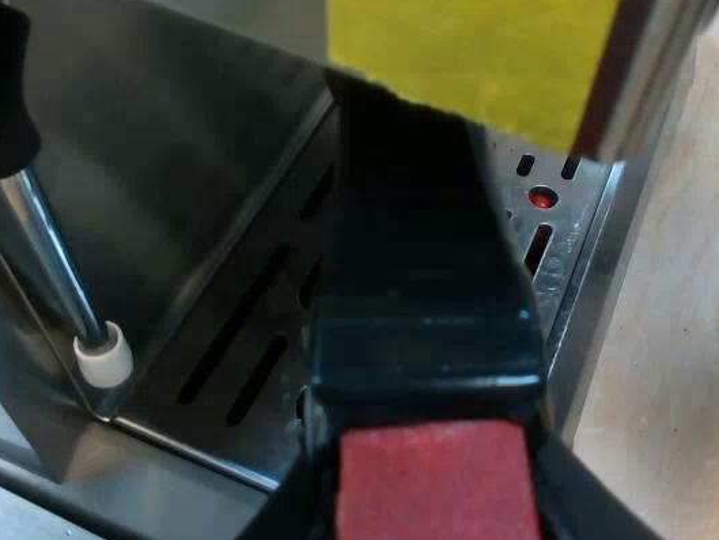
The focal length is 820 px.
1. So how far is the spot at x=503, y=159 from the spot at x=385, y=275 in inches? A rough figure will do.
I'd say 9 inches.
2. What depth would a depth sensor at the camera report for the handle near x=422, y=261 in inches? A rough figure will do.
4 inches or so.
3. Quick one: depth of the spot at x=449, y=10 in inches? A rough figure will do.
The camera is 3 inches from the spot at x=449, y=10.
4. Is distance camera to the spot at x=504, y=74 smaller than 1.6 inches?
No.
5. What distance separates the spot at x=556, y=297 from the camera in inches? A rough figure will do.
Around 11 inches.
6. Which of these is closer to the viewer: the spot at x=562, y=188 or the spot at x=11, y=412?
Pretty sure it's the spot at x=11, y=412.
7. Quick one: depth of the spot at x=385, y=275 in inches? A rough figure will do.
4 inches, roughly.
